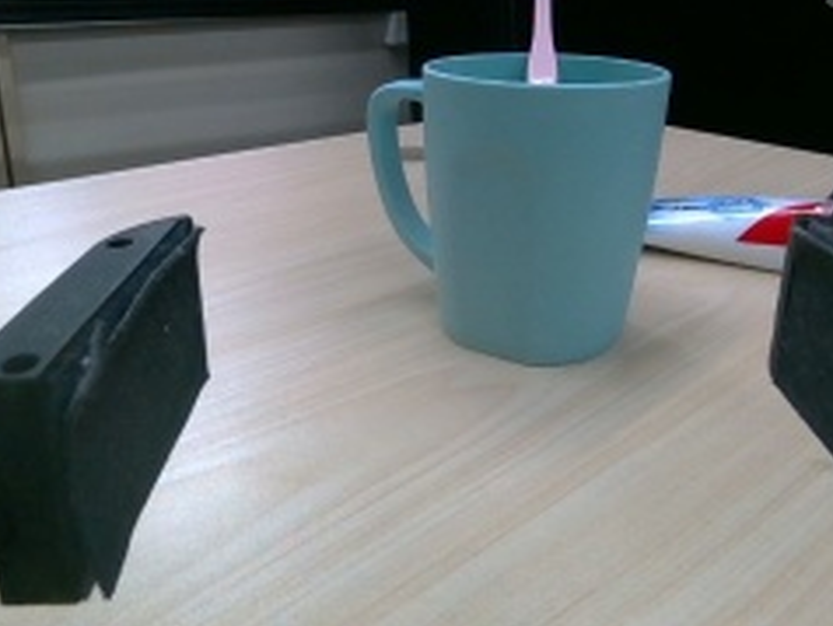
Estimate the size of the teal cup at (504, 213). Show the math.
Physical size: about 12.2 cm
Edge pixels: (487, 352), (524, 53)
Size in the image = sqrt((524 - 487)^2 + (352 - 53)^2) = 301 px
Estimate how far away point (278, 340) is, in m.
0.288
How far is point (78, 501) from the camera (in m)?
0.066
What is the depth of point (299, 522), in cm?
19.4
